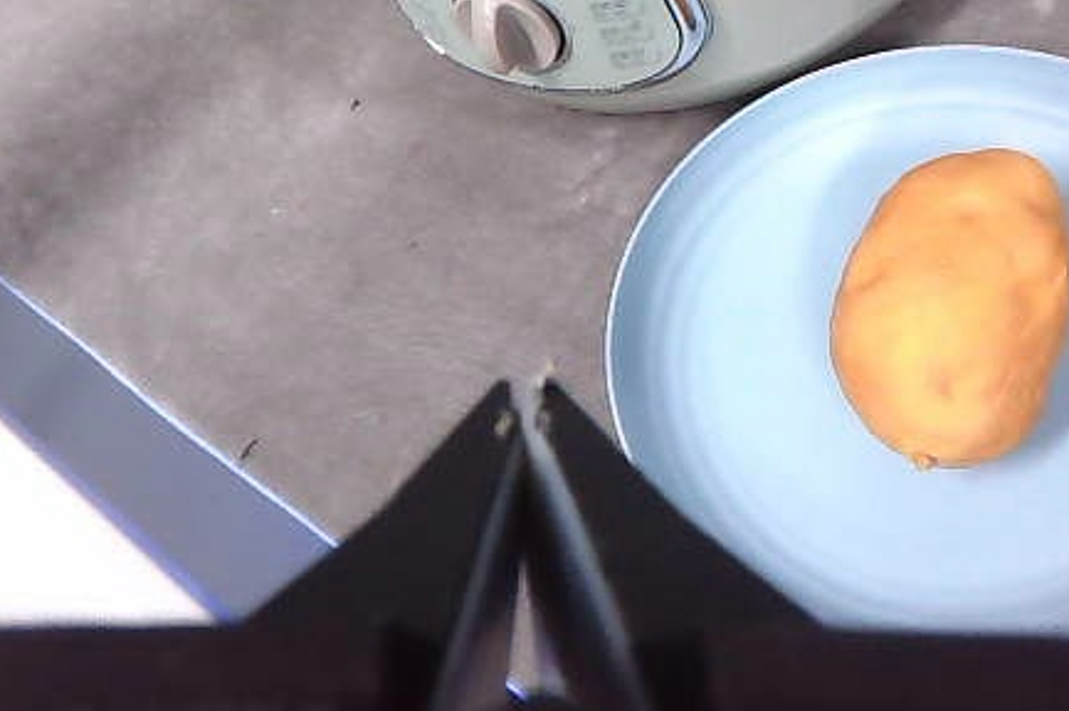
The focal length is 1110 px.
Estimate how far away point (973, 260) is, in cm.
30.1
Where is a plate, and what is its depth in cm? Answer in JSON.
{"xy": [754, 349], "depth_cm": 37.0}
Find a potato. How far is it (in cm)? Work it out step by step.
Position in the image: (951, 304)
Endpoints: (951, 154), (951, 467)
Span in pixels = 467 - 154 = 313 px
Physical span ≈ 8.8 cm
Distance from the camera = focal length · physical span / span in pixels = 1110 · 8.8 / 313 = 31.2 cm
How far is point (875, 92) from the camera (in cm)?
38.5
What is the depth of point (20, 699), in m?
0.053
